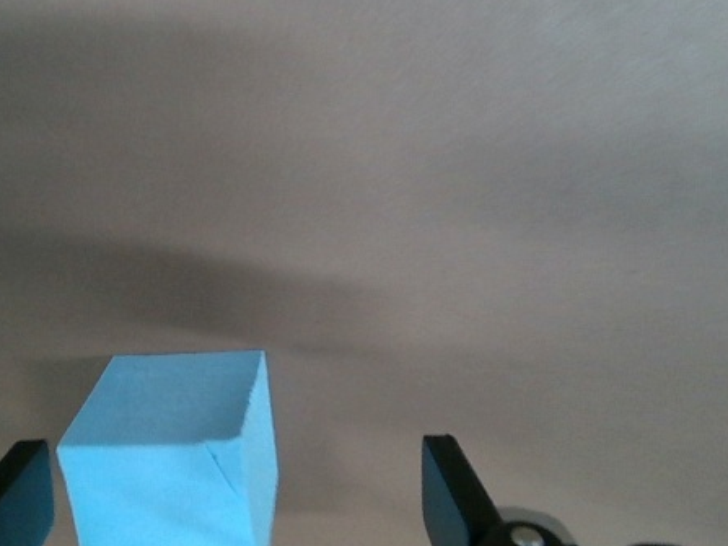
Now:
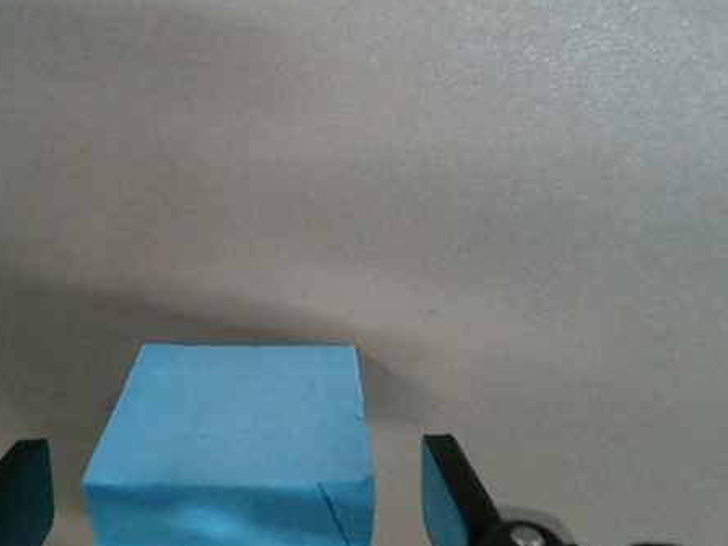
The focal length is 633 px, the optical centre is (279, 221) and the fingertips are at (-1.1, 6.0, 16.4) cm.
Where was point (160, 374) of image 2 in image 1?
[121, 376]
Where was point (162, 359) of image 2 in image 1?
[124, 366]
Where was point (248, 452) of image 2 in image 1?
[166, 426]
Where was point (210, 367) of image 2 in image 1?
[157, 370]
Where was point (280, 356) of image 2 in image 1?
[209, 360]
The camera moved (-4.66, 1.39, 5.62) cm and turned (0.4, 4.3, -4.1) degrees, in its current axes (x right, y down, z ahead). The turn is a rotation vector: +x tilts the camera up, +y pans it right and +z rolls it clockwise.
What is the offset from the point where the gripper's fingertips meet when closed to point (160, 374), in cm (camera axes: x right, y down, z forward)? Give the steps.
In image 1: (121, 376)
Lens distortion: small
With the camera's turn undone = (121, 376) rotated by (-0.4, -4.3, 4.1) degrees = (58, 371)
Disparity in x = 58 - 160 = -102 px
Pixels from centre = 58 - 279 = -221 px
Depth = (focal length * move right - pixels from centre * move ahead) / disparity = (633 * (-4.66) - (-221) * 5.62) / (-102) = (-2949.78 - (-1242.02)) / (-102) = -1707.76 / (-102) = 16.7 cm
Right of the camera = (x - centre x) * depth / focal length = (160 - 279) * 16.7 / 633 = -3.1 cm
Down from the camera = (y - centre y) * depth / focal length = (374 - 221) * 16.7 / 633 = 4.0 cm
From the fingertips = (right, down, depth) - fingertips = (-3.1, 4.0, 16.7) - (-1.1, 6.0, 16.4) = (-2.0, -2.0, 0.3) cm
If I closed now, would that point be between the fingertips? no
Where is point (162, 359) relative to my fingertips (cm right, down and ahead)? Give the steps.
In image 1: (124, 366)
Lens distortion: small
With the camera's turn undone = (124, 366) rotated by (-0.4, -4.3, 4.1) degrees = (62, 360)
Disparity in x = 62 - 162 = -100 px
Pixels from centre = 62 - 279 = -217 px
Depth = (focal length * move right - pixels from centre * move ahead) / disparity = (633 * (-4.66) - (-217) * 5.62) / (-100) = (-2949.78 - (-1219.54)) / (-100) = -1730.24 / (-100) = 17.3 cm
Right of the camera = (x - centre x) * depth / focal length = (162 - 279) * 17.3 / 633 = -3.2 cm
Down from the camera = (y - centre y) * depth / focal length = (359 - 221) * 17.3 / 633 = 3.8 cm
From the fingertips = (right, down, depth) - fingertips = (-3.2, 3.8, 17.3) - (-1.1, 6.0, 16.4) = (-2.1, -2.2, 0.9) cm
If I closed now, would that point be between the fingertips? no
